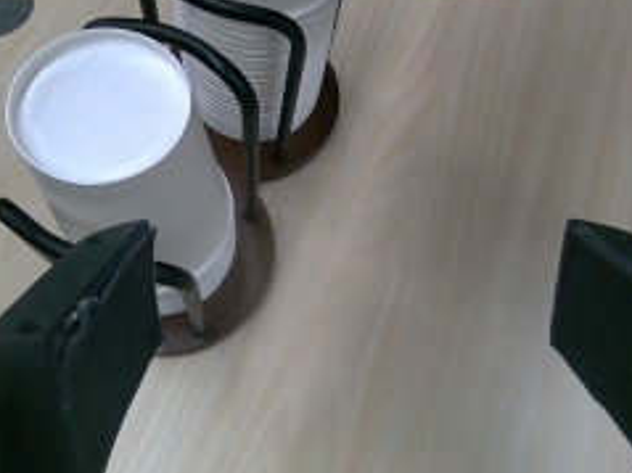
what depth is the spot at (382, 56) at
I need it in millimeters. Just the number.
361
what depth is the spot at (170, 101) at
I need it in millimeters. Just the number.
173
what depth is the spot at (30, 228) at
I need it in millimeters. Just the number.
168
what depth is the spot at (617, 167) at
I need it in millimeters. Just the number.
356
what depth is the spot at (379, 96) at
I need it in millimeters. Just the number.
351
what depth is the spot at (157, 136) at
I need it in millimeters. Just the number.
169
